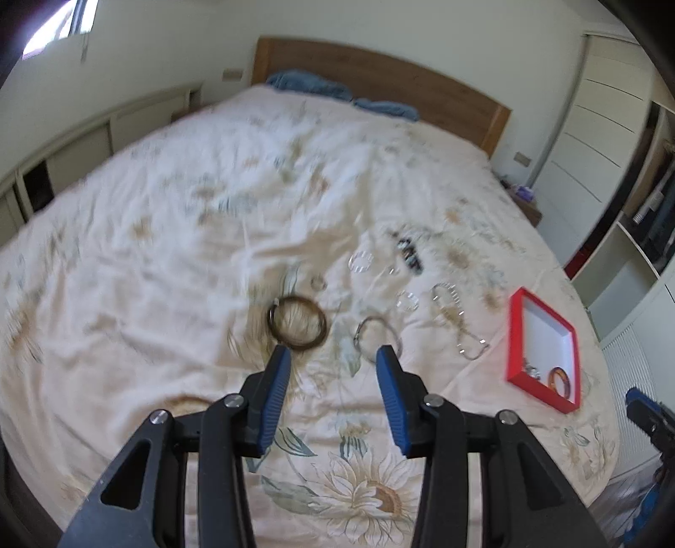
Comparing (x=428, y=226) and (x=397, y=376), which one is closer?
(x=397, y=376)

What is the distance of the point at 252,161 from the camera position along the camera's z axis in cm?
59.9

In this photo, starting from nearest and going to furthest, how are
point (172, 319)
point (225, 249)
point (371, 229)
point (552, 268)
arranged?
1. point (172, 319)
2. point (225, 249)
3. point (371, 229)
4. point (552, 268)

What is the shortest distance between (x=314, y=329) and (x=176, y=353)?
172mm

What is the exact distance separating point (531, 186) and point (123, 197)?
2571 mm

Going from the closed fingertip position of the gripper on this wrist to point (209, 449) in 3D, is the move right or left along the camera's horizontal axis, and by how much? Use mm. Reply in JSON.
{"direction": "left", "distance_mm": 33}

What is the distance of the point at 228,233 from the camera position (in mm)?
381

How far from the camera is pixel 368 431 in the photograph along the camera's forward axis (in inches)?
9.70

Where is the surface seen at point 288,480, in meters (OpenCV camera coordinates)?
(-0.043, 0.184, 0.188)

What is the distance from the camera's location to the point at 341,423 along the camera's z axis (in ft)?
0.818

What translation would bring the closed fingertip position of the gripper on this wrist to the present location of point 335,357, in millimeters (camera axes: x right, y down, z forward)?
(1, 54, 174)

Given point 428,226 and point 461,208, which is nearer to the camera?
point 428,226

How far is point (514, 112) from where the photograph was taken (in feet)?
4.204

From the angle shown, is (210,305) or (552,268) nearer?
(210,305)

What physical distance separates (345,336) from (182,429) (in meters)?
0.273

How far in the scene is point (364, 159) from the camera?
742mm

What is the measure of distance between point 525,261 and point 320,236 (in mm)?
576

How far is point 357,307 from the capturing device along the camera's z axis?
363 millimetres

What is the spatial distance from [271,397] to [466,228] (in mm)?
672

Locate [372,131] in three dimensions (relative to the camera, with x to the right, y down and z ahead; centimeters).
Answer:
(17.5, -70.2, 103.7)

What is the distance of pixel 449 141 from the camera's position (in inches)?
48.59

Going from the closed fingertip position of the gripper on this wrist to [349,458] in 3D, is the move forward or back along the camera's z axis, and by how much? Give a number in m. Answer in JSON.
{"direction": "forward", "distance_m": 0.092}

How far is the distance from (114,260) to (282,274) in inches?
10.96

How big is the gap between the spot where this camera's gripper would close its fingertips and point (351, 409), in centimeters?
16.8

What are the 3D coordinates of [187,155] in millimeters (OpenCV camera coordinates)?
(-424, -371, 596)

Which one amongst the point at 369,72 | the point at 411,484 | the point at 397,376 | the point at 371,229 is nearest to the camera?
the point at 397,376

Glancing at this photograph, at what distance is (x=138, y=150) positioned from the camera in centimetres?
59.4
